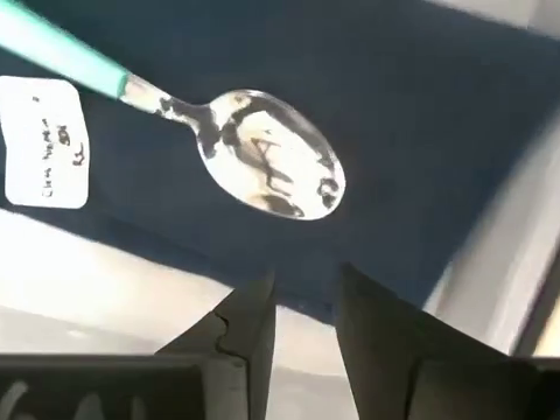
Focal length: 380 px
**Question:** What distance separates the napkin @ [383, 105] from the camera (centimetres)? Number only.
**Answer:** 12.5

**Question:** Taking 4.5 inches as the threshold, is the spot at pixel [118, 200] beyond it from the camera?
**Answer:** yep

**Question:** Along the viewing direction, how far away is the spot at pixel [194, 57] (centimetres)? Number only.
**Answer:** 13.1

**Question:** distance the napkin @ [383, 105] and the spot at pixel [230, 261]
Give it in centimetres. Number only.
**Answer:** 8.2

